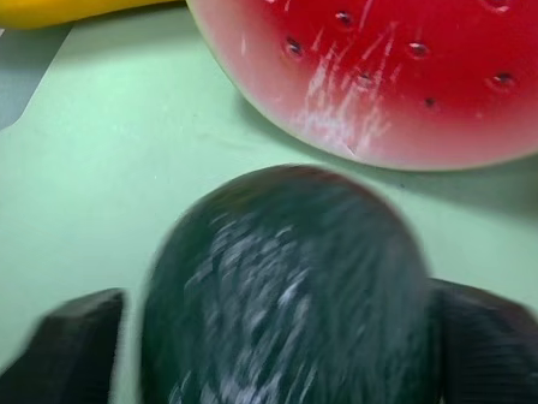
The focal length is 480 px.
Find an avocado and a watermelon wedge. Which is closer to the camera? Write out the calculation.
Avocado: pixel (288, 375), depth ~ 6.8 cm
Watermelon wedge: pixel (401, 75), depth ~ 11.8 cm
Compare the depths: 6.8 < 11.8
Answer: avocado
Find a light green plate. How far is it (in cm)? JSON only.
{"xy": [133, 126], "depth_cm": 15.0}
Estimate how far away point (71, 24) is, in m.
0.166
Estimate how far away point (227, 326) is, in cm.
7.2
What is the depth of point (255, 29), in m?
0.124
